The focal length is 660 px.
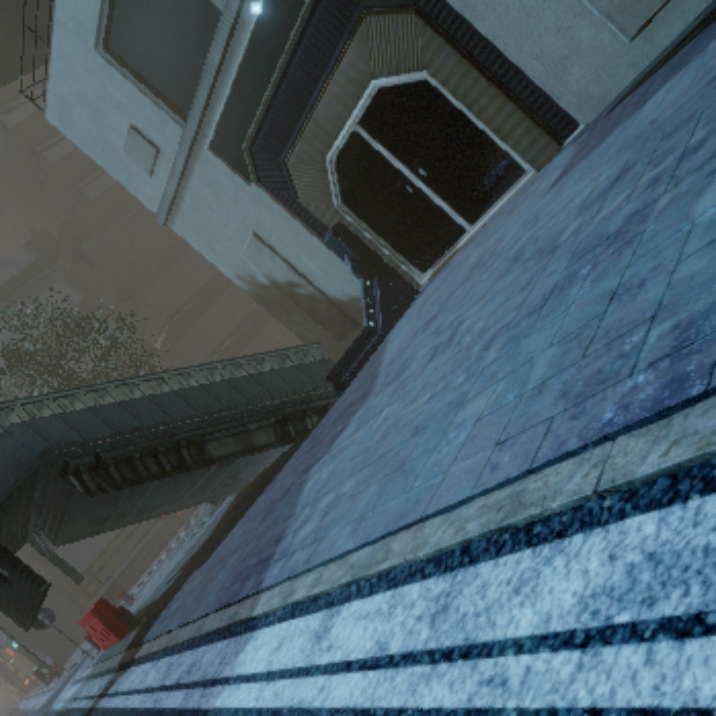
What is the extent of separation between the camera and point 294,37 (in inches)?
496

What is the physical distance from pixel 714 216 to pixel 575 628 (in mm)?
2326

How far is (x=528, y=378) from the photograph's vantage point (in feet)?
12.6

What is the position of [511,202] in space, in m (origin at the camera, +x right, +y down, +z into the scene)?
(2.57, -2.62, 12.10)

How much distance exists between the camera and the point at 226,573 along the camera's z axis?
7.65 metres

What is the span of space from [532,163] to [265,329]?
26244 mm

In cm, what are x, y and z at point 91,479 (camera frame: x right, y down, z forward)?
(-418, 190, 970)

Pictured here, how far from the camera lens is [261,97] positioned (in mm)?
13788

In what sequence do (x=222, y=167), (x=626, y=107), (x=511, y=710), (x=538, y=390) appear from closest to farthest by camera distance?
(x=511, y=710), (x=538, y=390), (x=626, y=107), (x=222, y=167)

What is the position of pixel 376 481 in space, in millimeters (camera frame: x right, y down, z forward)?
(120, 950, 4946)

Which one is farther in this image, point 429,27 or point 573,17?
point 429,27

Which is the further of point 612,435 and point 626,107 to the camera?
point 626,107

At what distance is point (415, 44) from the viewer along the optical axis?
11637 millimetres

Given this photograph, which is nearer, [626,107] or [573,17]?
[626,107]

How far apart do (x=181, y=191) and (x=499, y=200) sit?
26.2 ft

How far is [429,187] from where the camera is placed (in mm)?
13257

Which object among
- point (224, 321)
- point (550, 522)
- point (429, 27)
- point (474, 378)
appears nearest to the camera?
point (550, 522)

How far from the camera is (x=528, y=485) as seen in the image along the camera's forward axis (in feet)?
9.28

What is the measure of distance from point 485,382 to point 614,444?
2021 millimetres

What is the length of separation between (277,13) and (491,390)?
1072cm

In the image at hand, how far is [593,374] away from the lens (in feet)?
10.2

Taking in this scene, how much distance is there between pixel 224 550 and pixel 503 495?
736 cm

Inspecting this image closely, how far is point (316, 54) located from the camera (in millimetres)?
12610
